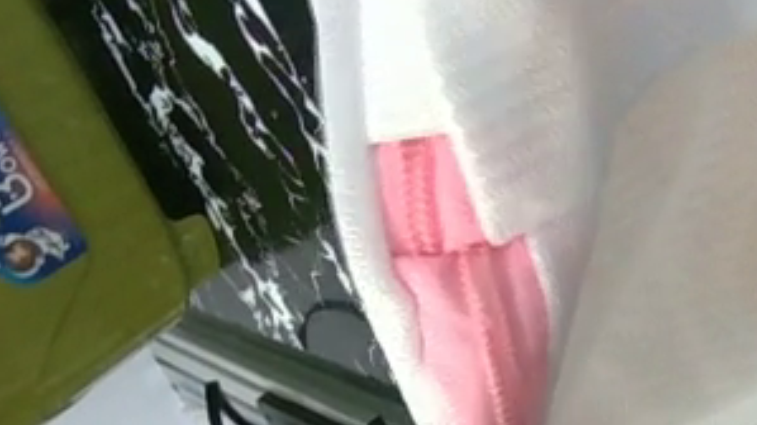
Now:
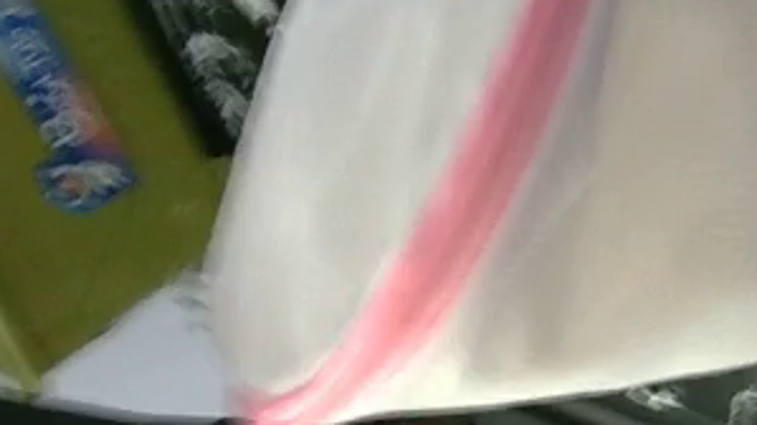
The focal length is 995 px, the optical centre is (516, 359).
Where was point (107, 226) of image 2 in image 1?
[60, 297]
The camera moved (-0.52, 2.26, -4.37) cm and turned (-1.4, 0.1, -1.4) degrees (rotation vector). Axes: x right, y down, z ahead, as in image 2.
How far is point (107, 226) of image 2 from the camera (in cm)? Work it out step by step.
Same point in image 1: (60, 297)
Lens distortion: small
Without the rotation = (60, 297) rotated by (1.4, -0.1, 1.4) degrees = (59, 261)
Parallax in x = 59 - 107 = -48 px
Pixels from centre = 59 - 516 = -457 px
Depth = (focal length · move right - pixels from centre · move ahead) / parallax = (995 · (-0.52) - (-457) · (-4.37)) / (-48) = (-517.4 - 1997.09) / (-48) = -2514.49 / (-48) = 52.4 cm
